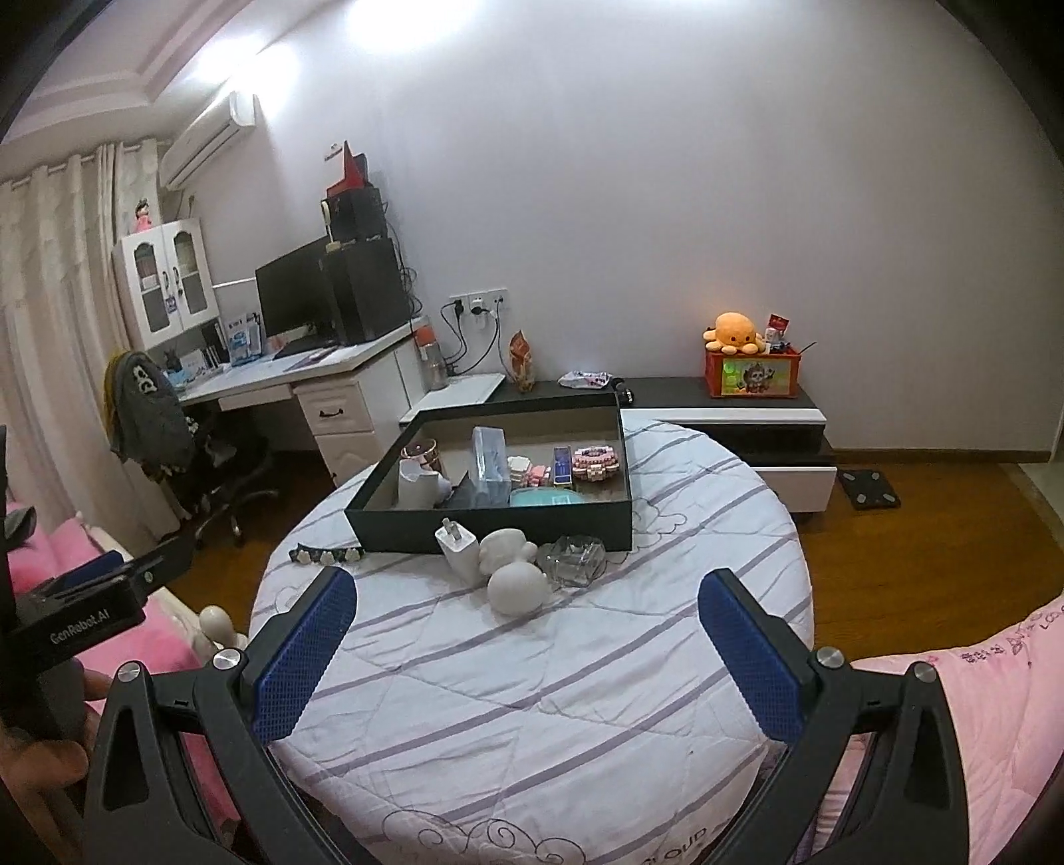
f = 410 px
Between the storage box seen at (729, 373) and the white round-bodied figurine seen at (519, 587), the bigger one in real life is the storage box.
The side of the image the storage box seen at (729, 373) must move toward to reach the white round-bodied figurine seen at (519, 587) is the left.
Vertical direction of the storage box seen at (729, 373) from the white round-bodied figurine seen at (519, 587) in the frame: up
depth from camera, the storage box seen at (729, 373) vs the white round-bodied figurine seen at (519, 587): farther
